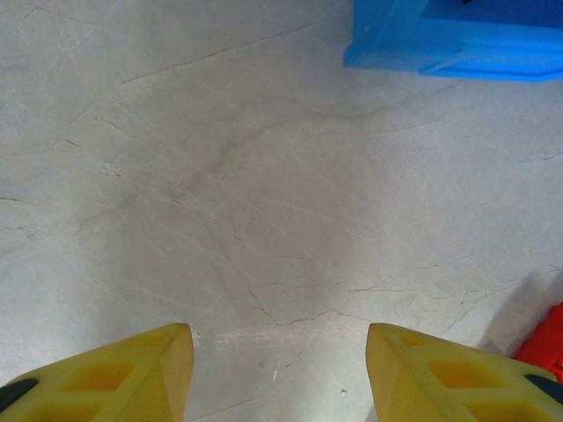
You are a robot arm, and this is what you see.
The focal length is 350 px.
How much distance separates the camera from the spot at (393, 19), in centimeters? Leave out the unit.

12.9

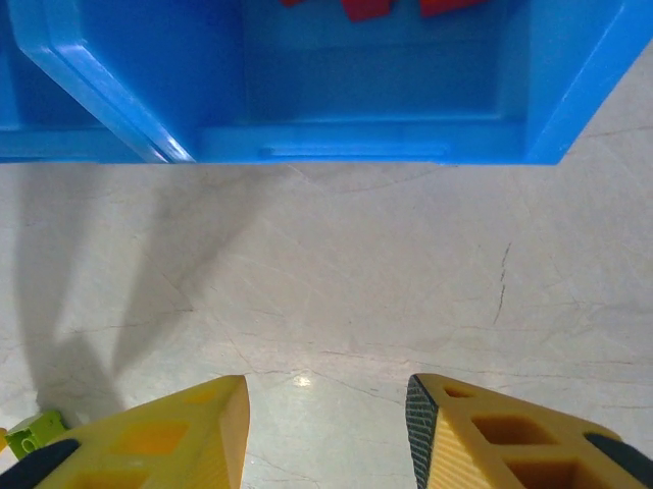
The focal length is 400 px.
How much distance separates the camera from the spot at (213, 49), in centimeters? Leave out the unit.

17.3

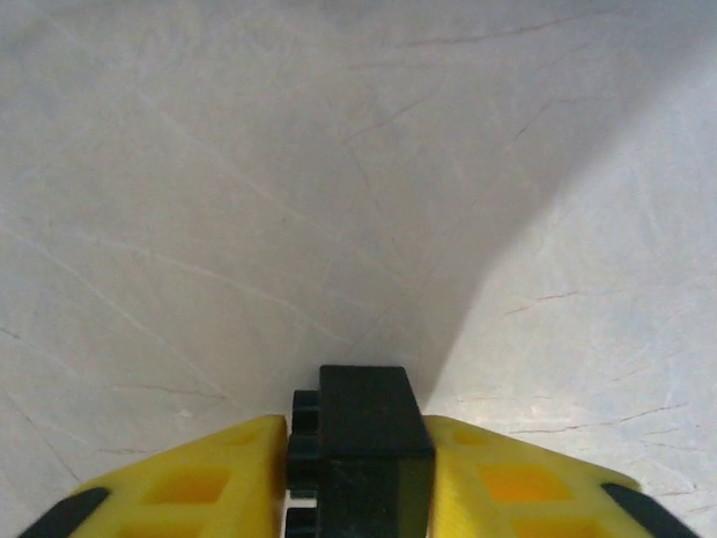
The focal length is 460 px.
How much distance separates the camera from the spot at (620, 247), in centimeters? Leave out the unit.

10.1

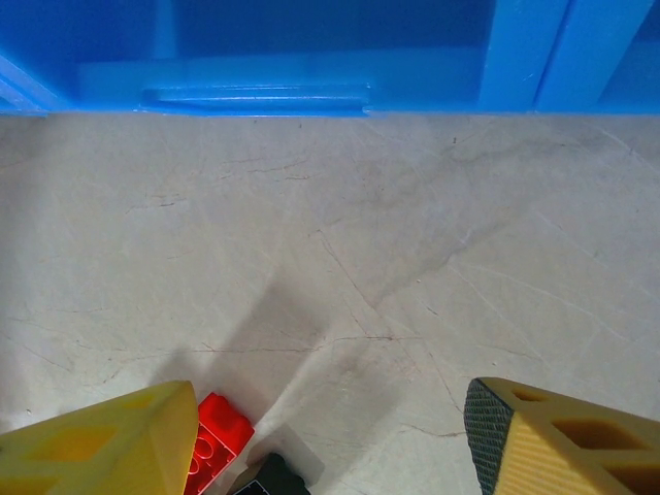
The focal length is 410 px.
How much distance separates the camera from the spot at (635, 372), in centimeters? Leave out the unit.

15.5

